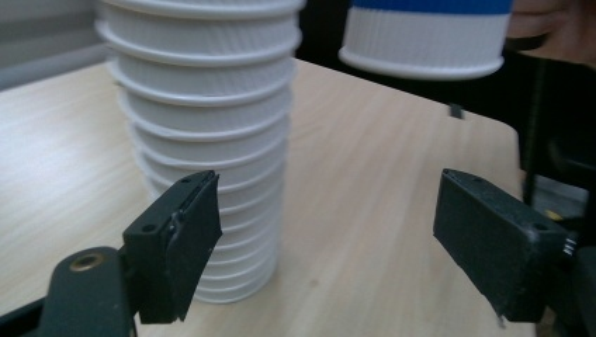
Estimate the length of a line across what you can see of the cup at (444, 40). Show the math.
Real span ≈ 6.8 cm
Endpoints: (345, 40), (503, 40)
Span in the image = 503 − 345 = 158 px
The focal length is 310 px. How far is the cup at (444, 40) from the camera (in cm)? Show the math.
Distance = focal length × real span ÷ span in the image = 310 × 6.8 ÷ 158 = 13.3 cm
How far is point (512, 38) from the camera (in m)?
0.210
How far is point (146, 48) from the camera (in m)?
0.104
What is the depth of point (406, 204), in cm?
30.2
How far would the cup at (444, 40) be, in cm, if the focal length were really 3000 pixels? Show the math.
Distance = focal length × real span ÷ span in the image = 3000 × 6.8 ÷ 158 = 129.1 cm
